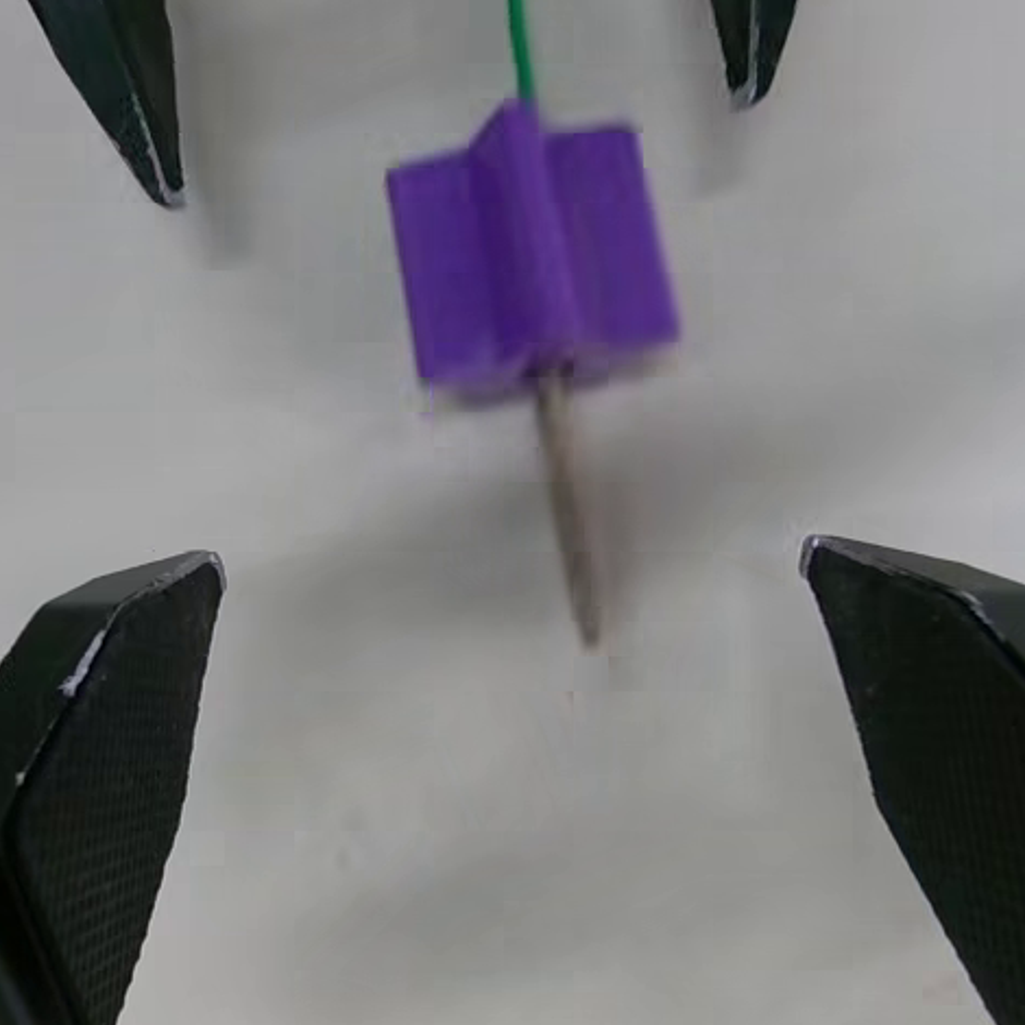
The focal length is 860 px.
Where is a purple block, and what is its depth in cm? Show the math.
Pixel: (533, 267)
Edges: (503, 106), (551, 368)
Span in the image = √((551 − 503)² + (368 − 106)²) = 266 px
Real span ≈ 3.5 cm
Distance from the camera = focal length × real span / span in the image = 860 × 3.5 / 266 = 11.3 cm
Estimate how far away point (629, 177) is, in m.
0.115
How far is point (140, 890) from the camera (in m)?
0.076
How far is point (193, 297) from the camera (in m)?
0.135
